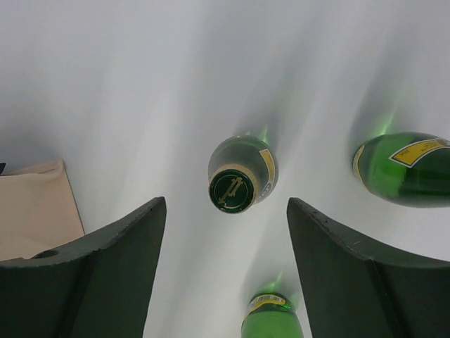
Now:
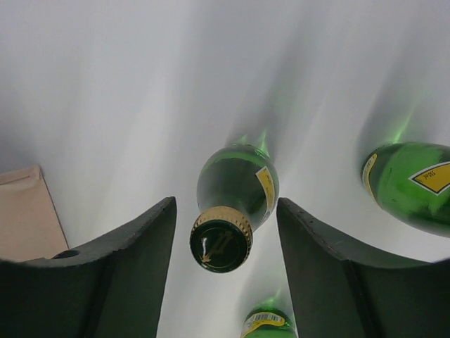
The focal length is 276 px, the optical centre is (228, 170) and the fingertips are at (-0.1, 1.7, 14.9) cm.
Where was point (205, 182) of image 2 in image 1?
[215, 164]
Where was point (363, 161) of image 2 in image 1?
[353, 153]
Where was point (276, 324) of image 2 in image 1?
[277, 303]
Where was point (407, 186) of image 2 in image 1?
[391, 168]
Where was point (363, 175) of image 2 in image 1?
[353, 165]
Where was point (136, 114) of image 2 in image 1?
[150, 114]
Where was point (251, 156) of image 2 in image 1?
[255, 143]
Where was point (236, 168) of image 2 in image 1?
[242, 151]
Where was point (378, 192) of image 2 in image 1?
[368, 179]
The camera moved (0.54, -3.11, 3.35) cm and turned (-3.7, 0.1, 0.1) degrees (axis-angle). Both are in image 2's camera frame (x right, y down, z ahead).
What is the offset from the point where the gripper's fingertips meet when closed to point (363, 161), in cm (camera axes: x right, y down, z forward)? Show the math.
Match in image 1: (353, 153)
Lens distortion: small
With the camera's turn undone = (353, 153) rotated by (3.7, -0.1, -0.1) degrees = (353, 135)
Disparity in y = 135 - 161 = -26 px
Pixels from centre = 135 - 170 = -35 px
Depth = (focal length × move down - pixels from centre × move ahead) / disparity = (276 × (-3.11) - (-35) × 3.35) / (-26) = (-858.36 - (-117.25)) / (-26) = -741.11 / (-26) = 28.5 cm
Right of the camera ≈ 14.1 cm
Down from the camera ≈ -0.9 cm
From the fingertips = (right, down, depth) - fingertips = (14.1, -0.9, 28.5) - (-0.1, 1.7, 14.9) = (14.2, -2.6, 13.6) cm
Is that point where the fingertips would close? no
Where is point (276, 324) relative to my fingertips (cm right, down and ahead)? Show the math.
Match in image 1: (277, 303)
Lens distortion: small
With the camera's turn undone = (277, 303) rotated by (3.7, -0.1, -0.1) degrees = (275, 282)
Disparity in y = 282 - 324 = -42 px
Pixels from centre = 282 - 170 = 112 px
Depth = (focal length × move down - pixels from centre × move ahead) / disparity = (276 × (-3.11) - 112 × 3.35) / (-42) = (-858.36 - 375.2) / (-42) = -1233.56 / (-42) = 29.4 cm
Right of the camera ≈ 5.2 cm
Down from the camera ≈ 16.7 cm
From the fingertips = (right, down, depth) - fingertips = (5.2, 16.7, 29.4) - (-0.1, 1.7, 14.9) = (5.3, 15.0, 14.5) cm
Is that point where the fingertips would close? no
